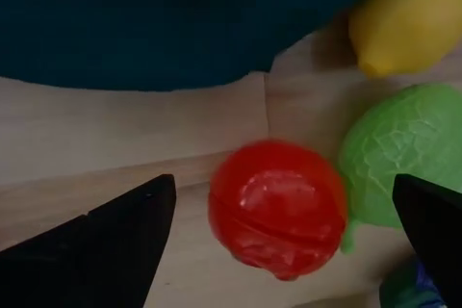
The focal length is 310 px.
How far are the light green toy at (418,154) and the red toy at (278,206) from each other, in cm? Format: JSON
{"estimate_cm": 5.5}
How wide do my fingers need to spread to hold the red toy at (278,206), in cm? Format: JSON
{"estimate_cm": 5.3}
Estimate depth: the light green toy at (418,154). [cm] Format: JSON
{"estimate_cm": 11.4}
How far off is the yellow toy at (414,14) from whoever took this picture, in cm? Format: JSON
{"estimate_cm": 10.5}
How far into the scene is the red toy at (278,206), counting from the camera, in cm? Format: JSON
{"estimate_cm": 10.7}
